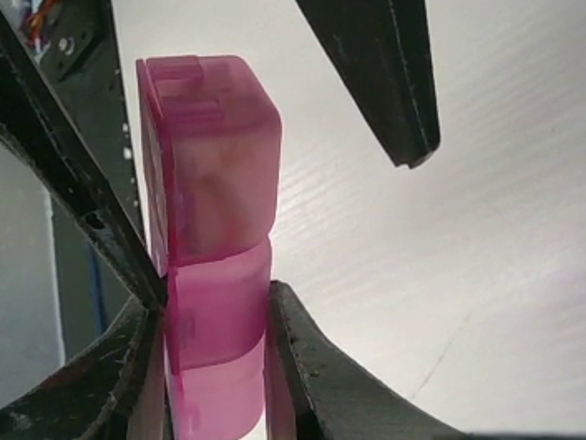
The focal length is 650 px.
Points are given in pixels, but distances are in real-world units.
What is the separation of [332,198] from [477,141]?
7.1 centimetres

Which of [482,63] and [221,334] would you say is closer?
[221,334]

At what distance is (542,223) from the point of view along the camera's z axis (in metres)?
0.218

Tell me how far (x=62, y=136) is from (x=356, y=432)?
0.190 feet

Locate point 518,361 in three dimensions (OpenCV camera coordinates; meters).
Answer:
(0.074, 0.046, 0.220)

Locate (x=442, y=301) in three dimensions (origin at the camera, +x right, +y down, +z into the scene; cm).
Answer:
(5.4, 3.0, 24.2)

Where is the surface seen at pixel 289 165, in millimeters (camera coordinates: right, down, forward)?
(-2, -26, 307)

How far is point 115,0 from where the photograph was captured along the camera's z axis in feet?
1.482

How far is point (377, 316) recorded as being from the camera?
0.263 metres

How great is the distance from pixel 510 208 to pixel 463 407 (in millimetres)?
71

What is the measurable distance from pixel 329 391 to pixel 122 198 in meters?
0.352

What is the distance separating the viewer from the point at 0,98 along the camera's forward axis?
0.087 meters

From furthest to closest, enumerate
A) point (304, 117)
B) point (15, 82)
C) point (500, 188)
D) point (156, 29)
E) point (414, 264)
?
point (156, 29)
point (304, 117)
point (414, 264)
point (500, 188)
point (15, 82)

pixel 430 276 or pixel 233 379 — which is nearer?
pixel 233 379

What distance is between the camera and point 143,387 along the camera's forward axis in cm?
9.3

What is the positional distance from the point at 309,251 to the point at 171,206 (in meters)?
0.186

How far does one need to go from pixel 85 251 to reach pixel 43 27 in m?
0.208

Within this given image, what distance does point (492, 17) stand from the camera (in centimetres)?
23.6

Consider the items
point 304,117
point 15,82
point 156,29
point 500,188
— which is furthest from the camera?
point 156,29

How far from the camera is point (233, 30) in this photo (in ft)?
1.141

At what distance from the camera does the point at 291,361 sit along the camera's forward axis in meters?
0.100

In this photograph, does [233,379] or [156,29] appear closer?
[233,379]

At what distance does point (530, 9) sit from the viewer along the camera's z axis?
8.90 inches
